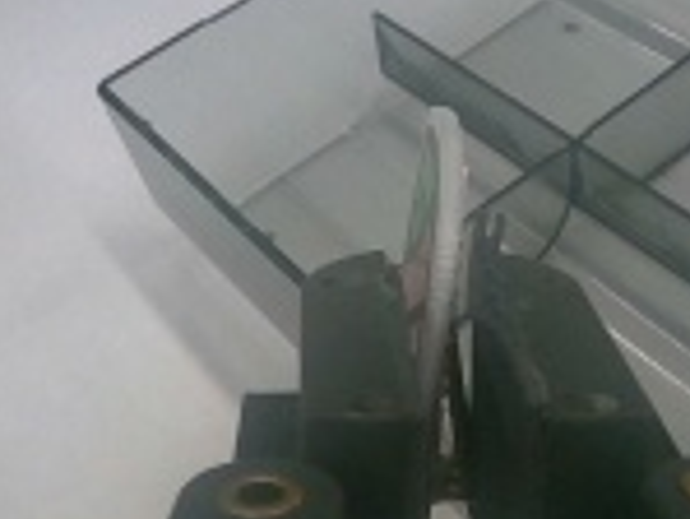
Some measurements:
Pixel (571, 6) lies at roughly 24.8 cm from the camera.
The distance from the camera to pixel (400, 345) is 8.8 cm.
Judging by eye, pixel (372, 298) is 9.6 cm from the camera.
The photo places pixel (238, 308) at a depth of 20.7 cm.
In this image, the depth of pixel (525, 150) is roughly 20.2 cm.
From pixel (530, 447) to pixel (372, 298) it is 2.4 cm.
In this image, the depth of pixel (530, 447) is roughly 7.8 cm.
